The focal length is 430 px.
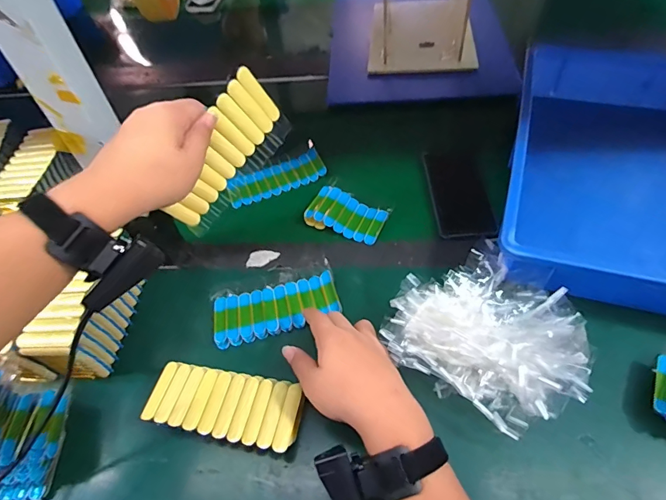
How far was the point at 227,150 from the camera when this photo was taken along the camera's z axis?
1.395 feet

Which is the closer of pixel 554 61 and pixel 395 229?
pixel 395 229

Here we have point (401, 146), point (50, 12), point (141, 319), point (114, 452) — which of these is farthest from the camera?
point (401, 146)

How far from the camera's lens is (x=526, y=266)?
1.604 ft

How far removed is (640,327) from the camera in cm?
47.5

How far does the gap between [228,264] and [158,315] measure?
0.110 metres

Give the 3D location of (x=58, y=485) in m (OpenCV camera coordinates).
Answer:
(-0.281, 0.240, 0.428)

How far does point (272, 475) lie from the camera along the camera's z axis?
1.367 ft

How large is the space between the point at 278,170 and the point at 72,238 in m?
0.423

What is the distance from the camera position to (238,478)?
41.7cm

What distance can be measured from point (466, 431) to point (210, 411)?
0.846 feet

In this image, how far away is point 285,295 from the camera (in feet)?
1.747

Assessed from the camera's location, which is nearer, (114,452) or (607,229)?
(114,452)

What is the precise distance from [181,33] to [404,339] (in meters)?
1.854

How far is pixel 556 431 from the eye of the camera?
1.380 feet

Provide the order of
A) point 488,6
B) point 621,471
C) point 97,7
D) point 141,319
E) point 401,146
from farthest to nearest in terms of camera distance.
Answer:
point 97,7
point 488,6
point 401,146
point 141,319
point 621,471

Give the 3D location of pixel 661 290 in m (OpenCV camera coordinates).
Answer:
(0.344, 0.043, 0.458)

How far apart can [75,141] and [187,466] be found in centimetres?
34.3

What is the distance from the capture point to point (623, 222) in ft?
1.847

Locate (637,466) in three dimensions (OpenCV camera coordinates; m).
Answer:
(0.284, 0.203, 0.403)

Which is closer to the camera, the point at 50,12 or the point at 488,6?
the point at 50,12

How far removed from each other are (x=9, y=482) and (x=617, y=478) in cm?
57.7

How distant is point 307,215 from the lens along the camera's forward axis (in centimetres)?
60.2
